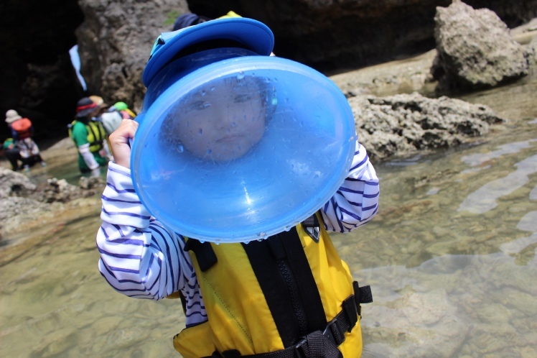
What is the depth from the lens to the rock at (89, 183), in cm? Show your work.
Edge pixels: (78, 183), (104, 182)
Actual span parallel to the image plane ≈ 33.6 cm
Span in pixels = √((104 − 78)² + (183 − 182)²) = 26 px
Focal length ≈ 450 px
Distance = focal length × actual span ÷ span in pixels = 450 × 33.6 ÷ 26 = 581.5 cm
